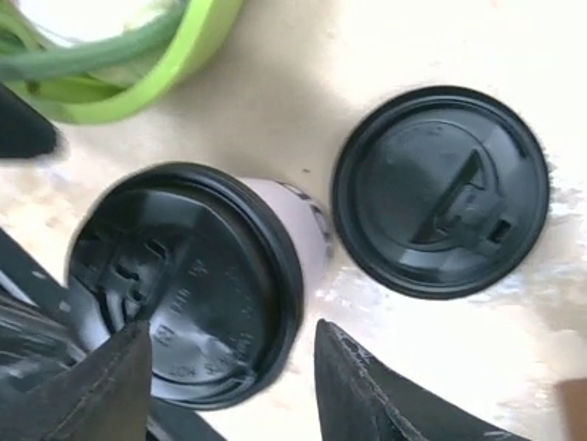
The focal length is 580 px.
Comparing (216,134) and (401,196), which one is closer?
(401,196)

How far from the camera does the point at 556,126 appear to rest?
0.26 meters

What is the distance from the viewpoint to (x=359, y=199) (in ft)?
0.93

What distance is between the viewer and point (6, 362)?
14.0 centimetres

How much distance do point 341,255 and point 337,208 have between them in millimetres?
29

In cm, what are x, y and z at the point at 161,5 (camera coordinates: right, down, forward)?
(-5.5, -8.9, 24.3)

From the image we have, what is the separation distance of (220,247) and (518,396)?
0.18 m

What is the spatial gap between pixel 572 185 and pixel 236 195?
154mm

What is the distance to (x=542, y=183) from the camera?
9.78 inches

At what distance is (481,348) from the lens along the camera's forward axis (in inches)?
11.05

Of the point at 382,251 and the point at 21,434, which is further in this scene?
the point at 382,251

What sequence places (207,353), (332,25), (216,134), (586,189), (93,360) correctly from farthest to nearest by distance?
(216,134) → (332,25) → (586,189) → (207,353) → (93,360)

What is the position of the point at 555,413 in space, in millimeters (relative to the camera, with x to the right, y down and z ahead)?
(121, 90, 275)

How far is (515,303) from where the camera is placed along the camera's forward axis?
274 mm

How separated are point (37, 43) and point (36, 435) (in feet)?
0.69

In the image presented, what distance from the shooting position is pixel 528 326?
273 millimetres

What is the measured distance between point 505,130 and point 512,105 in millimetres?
13

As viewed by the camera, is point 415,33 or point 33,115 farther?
point 415,33

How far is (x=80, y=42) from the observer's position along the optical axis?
0.790ft

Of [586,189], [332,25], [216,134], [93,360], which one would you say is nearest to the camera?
[93,360]

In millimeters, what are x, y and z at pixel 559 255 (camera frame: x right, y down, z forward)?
(116, 16, 265)

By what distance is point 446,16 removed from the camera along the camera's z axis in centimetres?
26.6

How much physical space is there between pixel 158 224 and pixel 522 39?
17.5 centimetres
